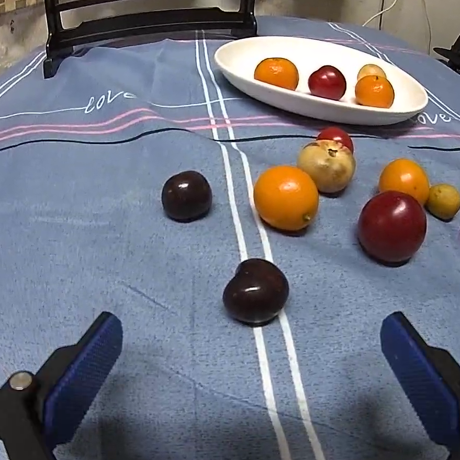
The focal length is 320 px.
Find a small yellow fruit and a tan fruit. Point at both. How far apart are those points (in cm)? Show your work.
Small yellow fruit: at (443, 203), depth ≈ 20.2 cm
Tan fruit: at (327, 160), depth ≈ 20.7 cm
Gap in the image plane ≈ 9.3 cm
Depth gap = 20.7 − 20.2 = 0.5 cm
Straight-line distance = √(gap in the image plane² + depth gap²) = √(9.3² + 0.5²) = 9.3 cm
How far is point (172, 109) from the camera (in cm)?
29.8
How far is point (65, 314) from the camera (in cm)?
13.8
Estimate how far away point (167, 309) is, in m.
0.148
